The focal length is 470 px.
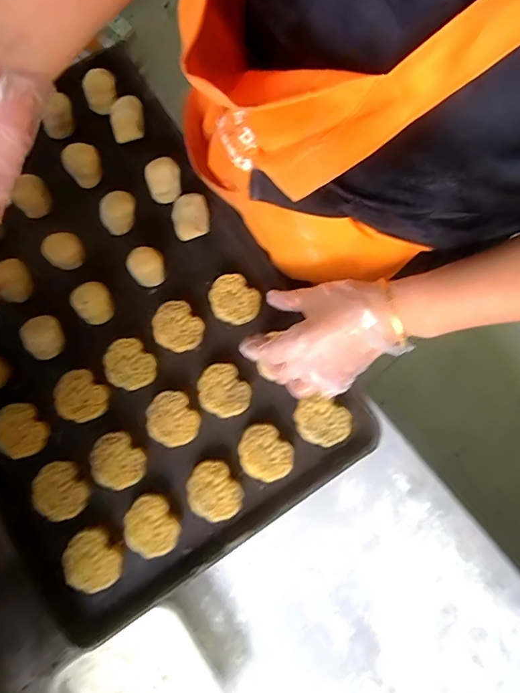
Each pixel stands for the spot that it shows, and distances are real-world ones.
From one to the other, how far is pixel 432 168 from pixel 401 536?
500 mm

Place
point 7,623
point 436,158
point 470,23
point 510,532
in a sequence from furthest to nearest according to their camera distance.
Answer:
point 510,532 → point 7,623 → point 436,158 → point 470,23

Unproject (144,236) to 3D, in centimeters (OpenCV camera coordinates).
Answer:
(-15.1, -14.6, 58.1)

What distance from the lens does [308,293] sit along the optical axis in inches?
18.88

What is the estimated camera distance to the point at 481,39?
177mm

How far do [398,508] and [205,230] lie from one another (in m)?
0.414

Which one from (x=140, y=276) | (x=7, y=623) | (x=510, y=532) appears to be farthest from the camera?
(x=510, y=532)

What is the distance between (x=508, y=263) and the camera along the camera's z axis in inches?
15.15

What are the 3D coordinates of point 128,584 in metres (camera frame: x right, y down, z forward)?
(-0.144, 0.249, 0.538)

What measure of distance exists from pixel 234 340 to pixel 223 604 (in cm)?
31.4

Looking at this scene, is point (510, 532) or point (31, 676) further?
point (510, 532)

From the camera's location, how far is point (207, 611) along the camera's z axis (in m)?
0.607

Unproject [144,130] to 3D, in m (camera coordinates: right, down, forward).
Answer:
(-0.152, -0.284, 0.562)

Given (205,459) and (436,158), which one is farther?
(205,459)

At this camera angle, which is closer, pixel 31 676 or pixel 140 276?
pixel 140 276

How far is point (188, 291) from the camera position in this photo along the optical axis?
577 millimetres

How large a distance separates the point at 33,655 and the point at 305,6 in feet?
2.305

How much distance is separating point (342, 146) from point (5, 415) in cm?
46.5

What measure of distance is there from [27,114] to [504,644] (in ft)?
2.452

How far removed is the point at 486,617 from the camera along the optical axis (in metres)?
0.623

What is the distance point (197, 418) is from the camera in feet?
1.775

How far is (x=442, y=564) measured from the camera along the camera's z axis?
2.055 feet

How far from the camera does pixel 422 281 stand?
41.4 cm
